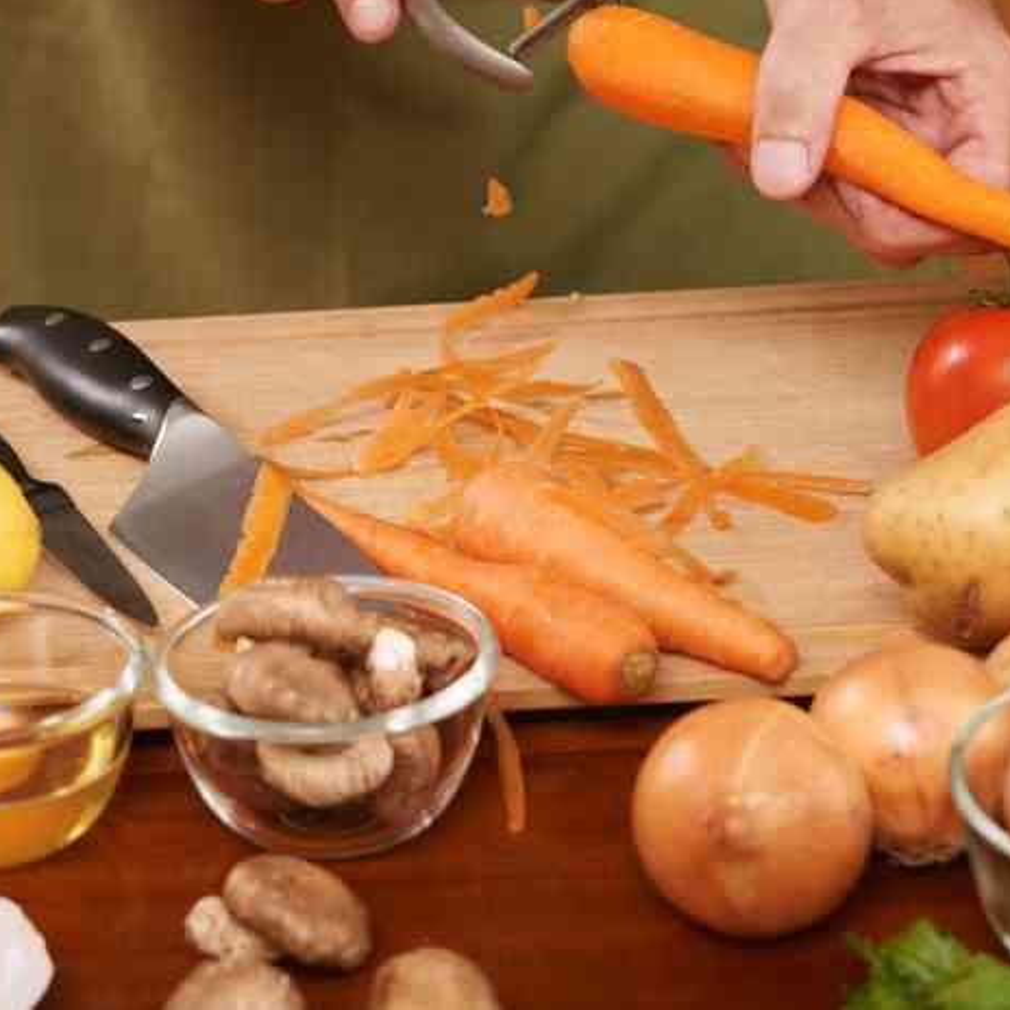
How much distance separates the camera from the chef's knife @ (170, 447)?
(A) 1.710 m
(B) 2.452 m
(A) 1.710 m
